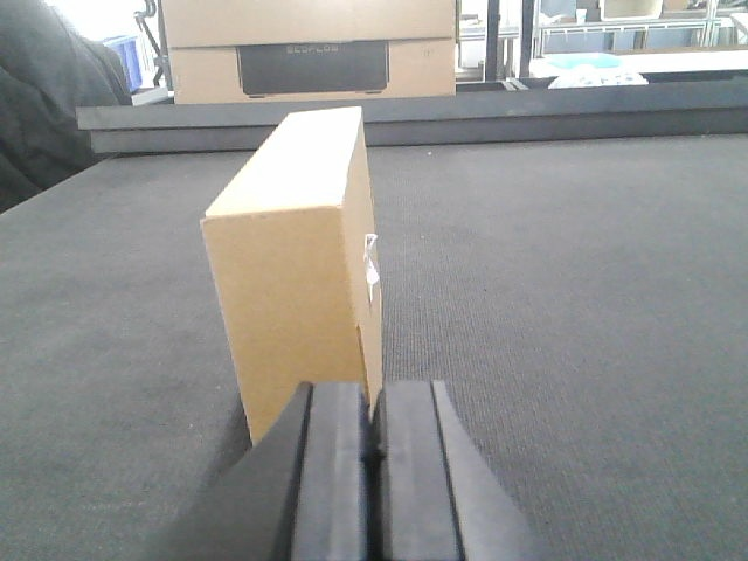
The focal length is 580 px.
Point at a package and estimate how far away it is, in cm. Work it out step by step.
Pixel: (362, 69)
Endpoints: (174, 75), (454, 67)
Span in pixels = sqrt((454 - 174)^2 + (75 - 67)^2) = 280 px
Physical span: about 47.6 cm
Depth = focal length * physical span / span in pixels = 580 * 47.6 / 280 = 98.6 cm
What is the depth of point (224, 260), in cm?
22.6
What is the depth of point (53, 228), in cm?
69.1
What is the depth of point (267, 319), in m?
0.238
